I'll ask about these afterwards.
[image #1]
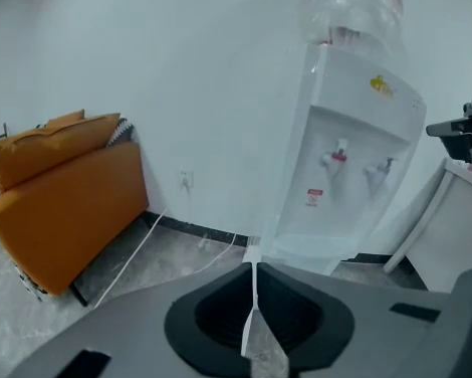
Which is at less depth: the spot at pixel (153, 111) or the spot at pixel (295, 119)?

Between the spot at pixel (295, 119) and the spot at pixel (153, 111), the nearer to the camera turns out to be the spot at pixel (295, 119).

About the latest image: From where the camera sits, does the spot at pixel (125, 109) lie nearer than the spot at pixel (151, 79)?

No.

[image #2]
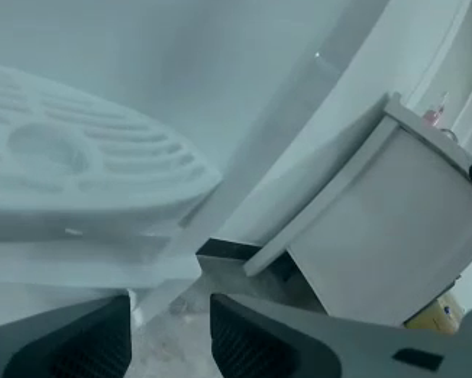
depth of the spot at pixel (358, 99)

The spot at pixel (358, 99) appears at a camera distance of 23.2 in.

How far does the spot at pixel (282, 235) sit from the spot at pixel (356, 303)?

The actual distance between the spot at pixel (356, 303) and the spot at pixel (282, 235) is close to 13.1 in.

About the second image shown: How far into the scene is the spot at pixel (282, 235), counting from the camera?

Measured from the camera, the spot at pixel (282, 235) is 31.8 in away.

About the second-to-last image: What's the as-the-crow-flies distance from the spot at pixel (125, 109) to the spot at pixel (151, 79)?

The distance separating the spot at pixel (125, 109) and the spot at pixel (151, 79) is roughly 8.5 in.

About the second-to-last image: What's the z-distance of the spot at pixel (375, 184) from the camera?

Measured from the camera, the spot at pixel (375, 184) is 9.9 in away.

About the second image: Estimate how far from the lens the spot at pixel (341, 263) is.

The spot at pixel (341, 263) appears at a camera distance of 26.9 in.

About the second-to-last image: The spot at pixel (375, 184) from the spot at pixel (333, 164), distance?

The estimated distance from the spot at pixel (333, 164) to the spot at pixel (375, 184) is 4.9 in.

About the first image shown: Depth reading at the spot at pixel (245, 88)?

The spot at pixel (245, 88) lies at roughly 19.0 in from the camera.

